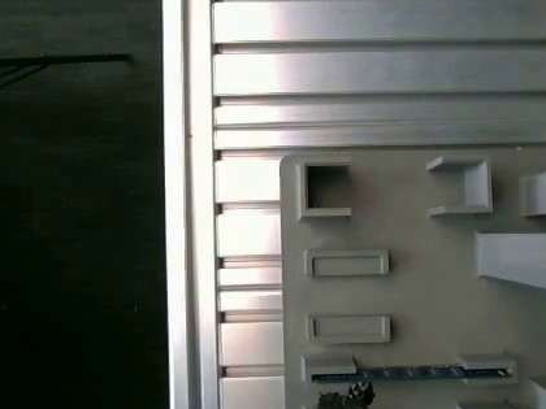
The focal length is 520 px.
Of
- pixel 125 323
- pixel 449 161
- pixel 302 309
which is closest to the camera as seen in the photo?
pixel 449 161

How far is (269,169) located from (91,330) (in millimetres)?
992

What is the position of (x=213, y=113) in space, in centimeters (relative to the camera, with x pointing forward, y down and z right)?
(39.0, -6.8, -4.4)

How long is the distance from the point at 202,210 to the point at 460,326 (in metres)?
0.207

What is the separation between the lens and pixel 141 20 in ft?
4.105

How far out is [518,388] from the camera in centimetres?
36.0

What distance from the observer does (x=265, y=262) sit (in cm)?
38.2

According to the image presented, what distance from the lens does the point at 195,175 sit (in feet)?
1.275

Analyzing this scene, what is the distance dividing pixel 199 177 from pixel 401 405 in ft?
0.731

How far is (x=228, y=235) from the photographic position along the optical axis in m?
0.384

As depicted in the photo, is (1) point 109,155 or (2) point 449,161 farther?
(1) point 109,155

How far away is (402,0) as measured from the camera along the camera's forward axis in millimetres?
386

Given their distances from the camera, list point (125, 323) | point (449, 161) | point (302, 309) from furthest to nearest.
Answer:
point (125, 323), point (302, 309), point (449, 161)

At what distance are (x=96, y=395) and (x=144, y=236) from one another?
38.6cm

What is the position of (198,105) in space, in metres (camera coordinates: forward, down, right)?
(0.391, -0.074, -0.055)

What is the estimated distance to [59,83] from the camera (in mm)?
1262

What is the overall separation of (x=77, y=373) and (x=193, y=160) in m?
1.015

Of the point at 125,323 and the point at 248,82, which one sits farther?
the point at 125,323

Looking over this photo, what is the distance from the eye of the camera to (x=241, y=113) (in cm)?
38.8

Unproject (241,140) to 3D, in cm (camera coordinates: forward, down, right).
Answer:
(38.7, -4.7, -2.3)

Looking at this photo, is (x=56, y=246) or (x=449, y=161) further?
(x=56, y=246)

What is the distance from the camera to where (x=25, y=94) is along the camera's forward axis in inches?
49.89

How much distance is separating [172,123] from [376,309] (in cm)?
20.3
